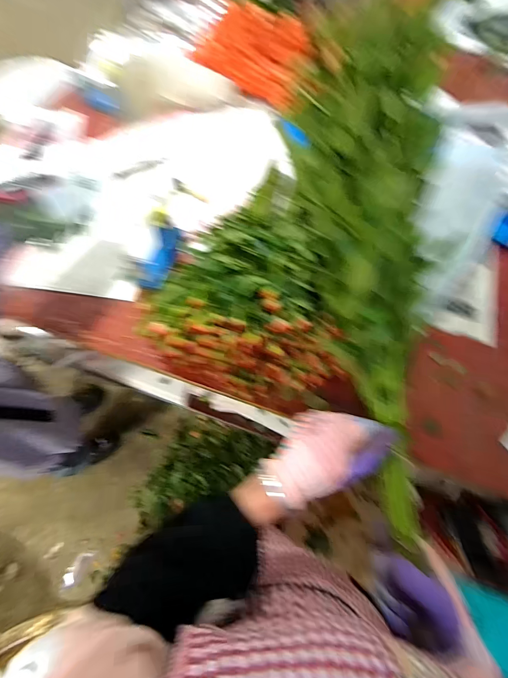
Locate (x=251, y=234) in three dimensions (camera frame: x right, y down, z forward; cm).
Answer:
(-0.3, -23.8, 69.2)

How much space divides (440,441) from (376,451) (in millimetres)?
442

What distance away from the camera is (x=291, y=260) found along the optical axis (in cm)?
63.7

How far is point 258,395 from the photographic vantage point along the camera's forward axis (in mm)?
641

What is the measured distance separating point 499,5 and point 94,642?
2060 millimetres

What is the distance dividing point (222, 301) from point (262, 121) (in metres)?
0.789

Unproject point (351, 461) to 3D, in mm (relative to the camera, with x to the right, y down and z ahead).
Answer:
(99, 122, 311)

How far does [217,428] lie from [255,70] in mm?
1250

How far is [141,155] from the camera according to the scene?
0.948 m

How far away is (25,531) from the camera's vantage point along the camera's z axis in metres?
1.109

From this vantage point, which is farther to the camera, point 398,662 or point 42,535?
point 42,535

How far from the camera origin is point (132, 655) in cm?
22.7

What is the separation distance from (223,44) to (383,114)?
0.963m

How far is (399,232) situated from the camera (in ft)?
1.050

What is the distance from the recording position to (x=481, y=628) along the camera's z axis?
1.924 feet

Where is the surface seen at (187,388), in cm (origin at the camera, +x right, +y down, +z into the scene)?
(-20.5, 15.4, 99.0)

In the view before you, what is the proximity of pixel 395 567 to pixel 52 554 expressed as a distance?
1188 millimetres

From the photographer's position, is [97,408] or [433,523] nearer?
[433,523]

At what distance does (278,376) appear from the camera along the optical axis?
0.625m

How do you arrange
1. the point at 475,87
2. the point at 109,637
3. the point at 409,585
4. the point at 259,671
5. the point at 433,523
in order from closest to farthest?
1. the point at 259,671
2. the point at 109,637
3. the point at 409,585
4. the point at 433,523
5. the point at 475,87

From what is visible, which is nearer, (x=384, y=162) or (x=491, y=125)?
(x=384, y=162)

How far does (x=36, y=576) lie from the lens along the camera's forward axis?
1058mm

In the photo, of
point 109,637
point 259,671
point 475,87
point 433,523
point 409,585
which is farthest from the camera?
point 475,87
